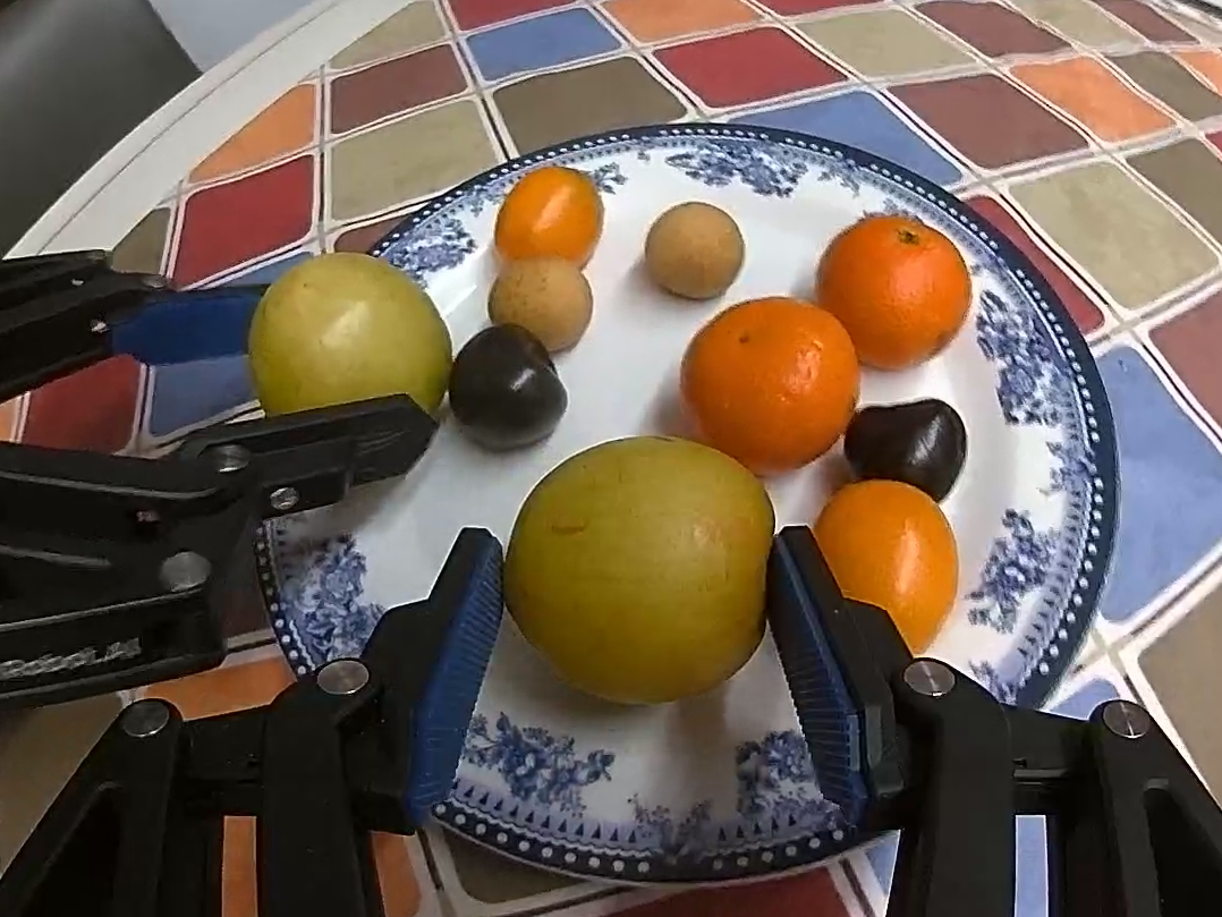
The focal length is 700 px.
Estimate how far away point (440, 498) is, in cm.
16.2
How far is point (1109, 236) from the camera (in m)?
0.20
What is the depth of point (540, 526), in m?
0.11
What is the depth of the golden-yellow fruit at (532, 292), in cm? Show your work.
Real size: about 2.7 cm
Edge pixels: (498, 276), (589, 320)
Size in the image = sqrt((589 - 498)^2 + (320 - 276)^2) = 101 px
Distance from the camera = focal length * real size / size in the image = 700 * 2.7 / 101 = 18.7 cm
